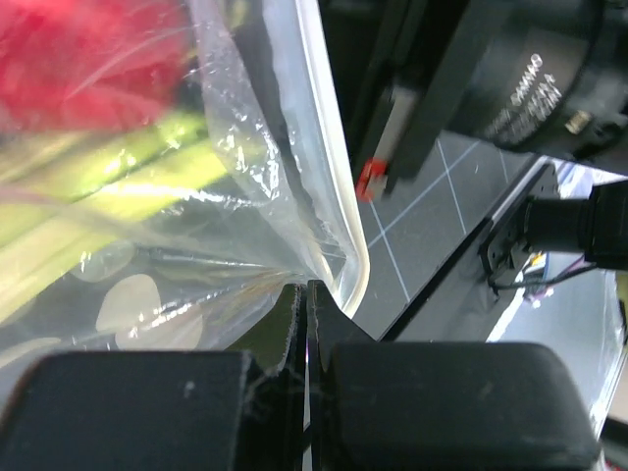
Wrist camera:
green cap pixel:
Can't see any green cap.
viewer distance to the point at column 130, row 201:
0.19 m.
curved pale zipper in frame:
Yes.
